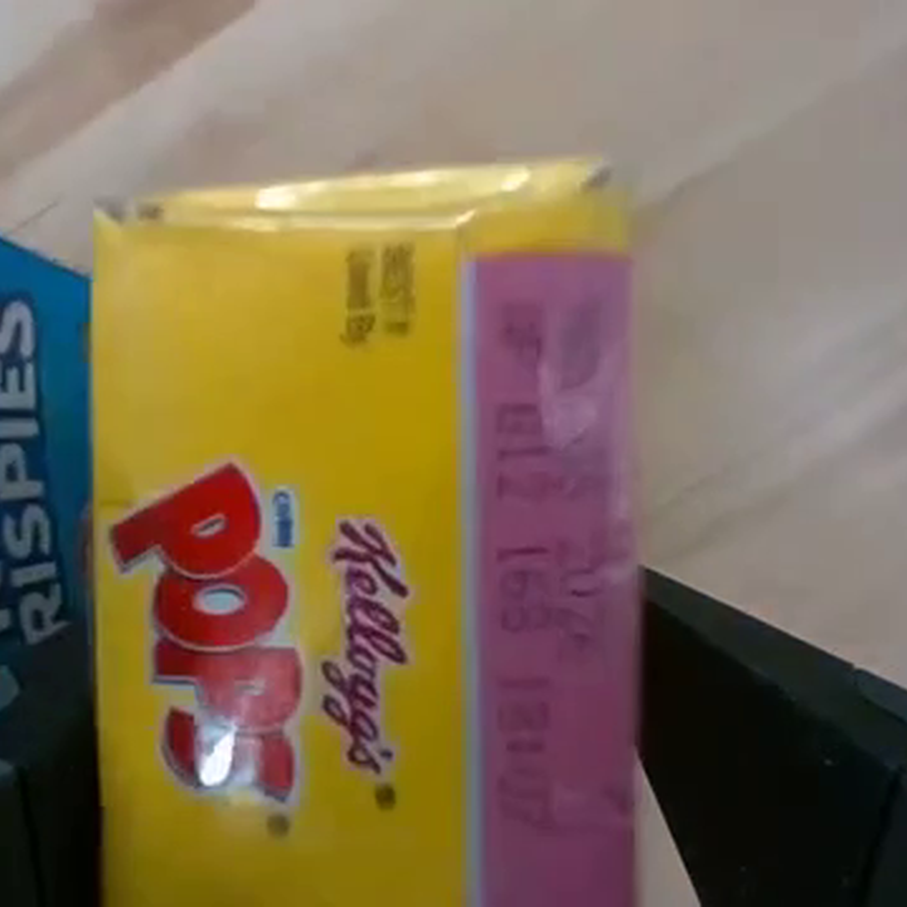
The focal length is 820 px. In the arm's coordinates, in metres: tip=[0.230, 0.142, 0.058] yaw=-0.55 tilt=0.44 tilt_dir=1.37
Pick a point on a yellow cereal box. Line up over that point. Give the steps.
Yellow cereal box: pixel (366, 558)
Going straight down, the gripper lands at: (415, 601)
Offset right in the picture ≈ -0.001 m
Offset up in the picture ≈ 0.009 m
Picture right, in the arm's axes = (cos(yaw), sin(yaw)) = (cos(-0.55), sin(-0.55)) = (0.853, -0.523)
Picture up, in the arm's axes = (-sin(yaw), cos(yaw)) = (0.523, 0.853)
Move = offset right × picture right + offset up × picture up = -0.001 × (0.853, -0.523) + 0.009 × (0.523, 0.853) = (0.004, 0.008) m
Target = tip + move = (0.230, 0.142) + (0.004, 0.008) = (0.234, 0.150) m
Distance to move = √(0.004² + 0.008²) = 0.009 m
Lined up to begin with (within 0.02 m)? 0.009 < 0.02, so yes
